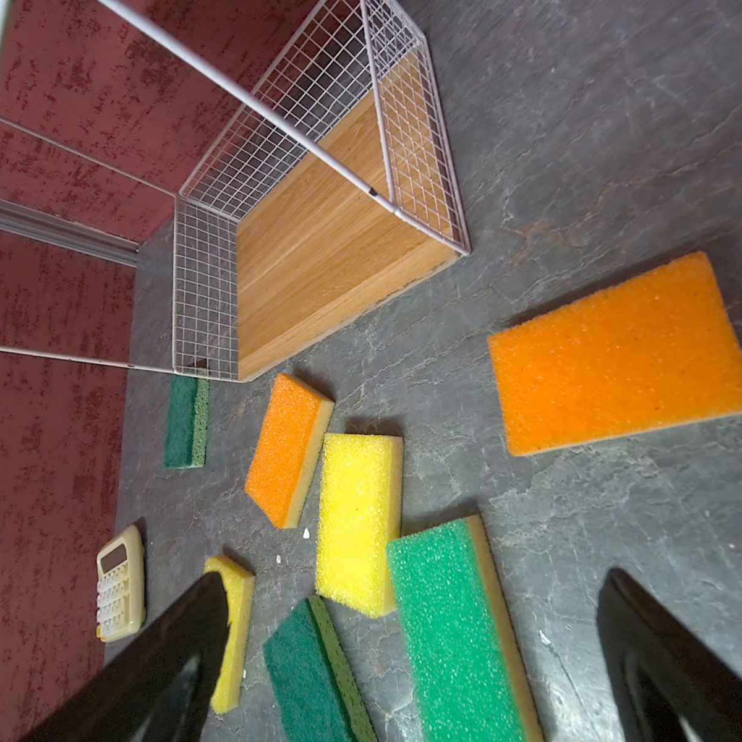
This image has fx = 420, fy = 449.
Suppose the frame were flipped horizontally; would the orange-topped sponge at pixel 630,362 then be rightward of the yellow sponge at pixel 362,459? No.
Suppose a hand passes sideways just in front of the lens, blocking the orange-topped sponge at pixel 630,362 later than the yellow sponge at pixel 362,459. From which side, left or right, did it enter? Left.
If the camera faces along -z, as in OpenGL, which would have the larger z coordinate, the yellow sponge at pixel 362,459 or the orange-topped sponge at pixel 630,362? The orange-topped sponge.
